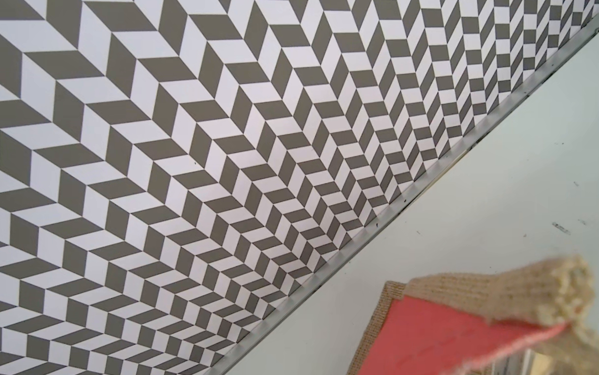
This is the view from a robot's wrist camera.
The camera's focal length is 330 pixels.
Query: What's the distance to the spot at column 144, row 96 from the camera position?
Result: Estimated at 27.5 centimeters.
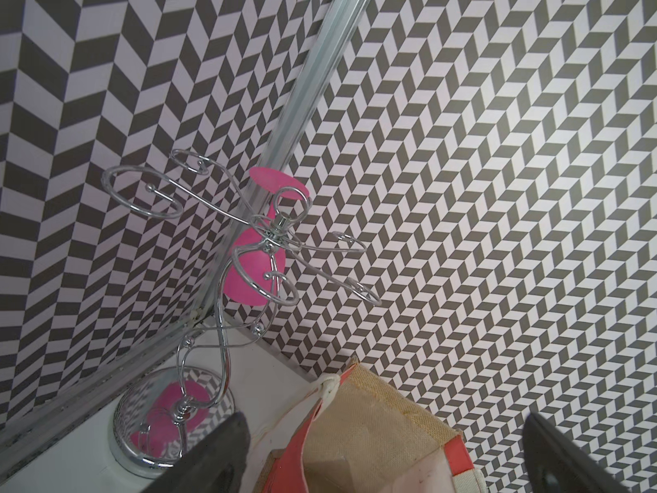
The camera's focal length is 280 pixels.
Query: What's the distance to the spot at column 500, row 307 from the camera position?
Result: Estimated at 43.7 centimeters.
